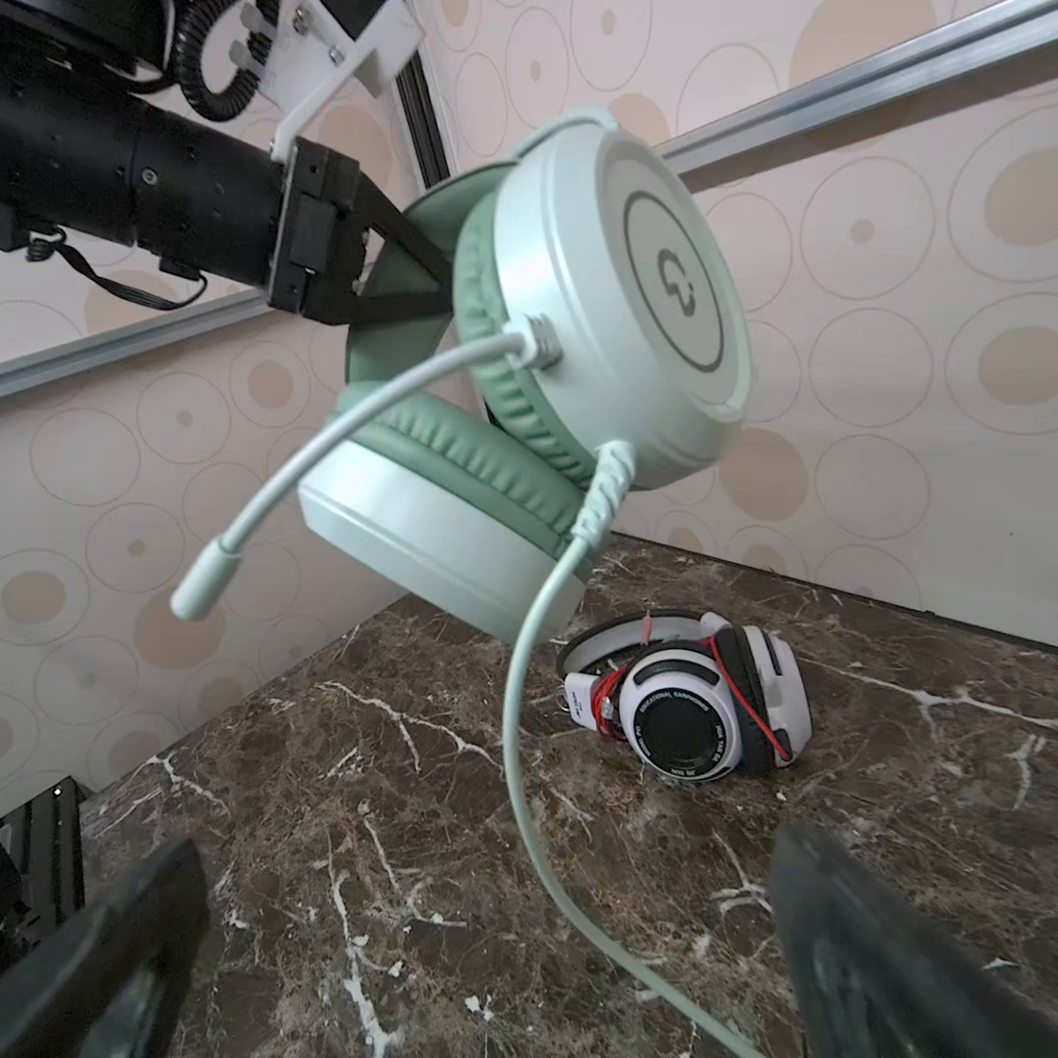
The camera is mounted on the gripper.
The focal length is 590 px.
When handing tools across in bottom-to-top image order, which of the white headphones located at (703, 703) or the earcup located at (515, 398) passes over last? the earcup
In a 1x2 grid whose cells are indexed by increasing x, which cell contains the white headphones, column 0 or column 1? column 1
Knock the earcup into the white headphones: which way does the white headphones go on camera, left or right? right
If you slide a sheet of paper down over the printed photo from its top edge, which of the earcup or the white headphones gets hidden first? the earcup
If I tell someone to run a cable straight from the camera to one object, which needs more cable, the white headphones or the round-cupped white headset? the white headphones
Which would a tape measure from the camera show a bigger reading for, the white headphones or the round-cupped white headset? the white headphones
